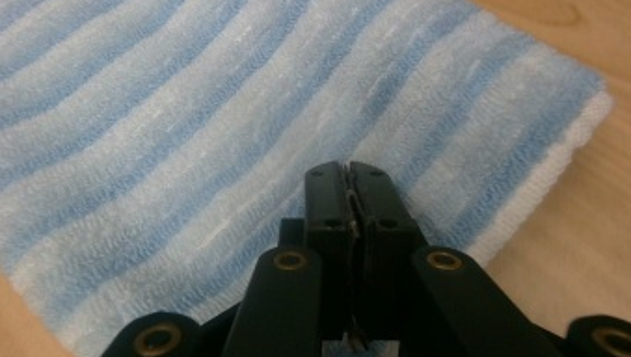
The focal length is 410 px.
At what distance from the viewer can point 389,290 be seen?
0.256 ft

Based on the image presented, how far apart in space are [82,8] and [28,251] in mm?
97

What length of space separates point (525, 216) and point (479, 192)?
26 mm

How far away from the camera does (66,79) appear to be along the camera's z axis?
0.129m

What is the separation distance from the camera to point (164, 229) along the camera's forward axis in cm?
9.9

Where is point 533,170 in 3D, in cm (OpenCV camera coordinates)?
(5.5, -0.2, 10.4)

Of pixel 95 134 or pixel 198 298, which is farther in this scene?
pixel 95 134

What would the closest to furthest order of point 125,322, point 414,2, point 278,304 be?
1. point 278,304
2. point 125,322
3. point 414,2

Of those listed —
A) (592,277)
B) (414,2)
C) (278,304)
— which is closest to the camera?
(278,304)

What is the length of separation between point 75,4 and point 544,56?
159 mm

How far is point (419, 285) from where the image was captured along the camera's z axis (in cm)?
6.8

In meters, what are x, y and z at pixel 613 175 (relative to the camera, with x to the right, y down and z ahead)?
(0.087, -0.001, 0.120)

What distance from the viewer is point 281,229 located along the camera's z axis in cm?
8.9

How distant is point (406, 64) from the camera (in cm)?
12.0

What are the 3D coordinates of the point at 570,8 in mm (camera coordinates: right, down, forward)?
(88, -59, 143)

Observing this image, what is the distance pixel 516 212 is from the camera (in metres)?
0.107

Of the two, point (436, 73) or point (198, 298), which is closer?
point (198, 298)

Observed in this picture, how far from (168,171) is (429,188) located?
68 mm

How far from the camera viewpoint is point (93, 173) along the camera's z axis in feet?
0.359

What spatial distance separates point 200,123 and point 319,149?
0.035 metres

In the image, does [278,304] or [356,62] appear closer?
[278,304]

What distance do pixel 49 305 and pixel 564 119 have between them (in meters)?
0.136

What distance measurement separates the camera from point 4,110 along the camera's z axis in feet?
0.402
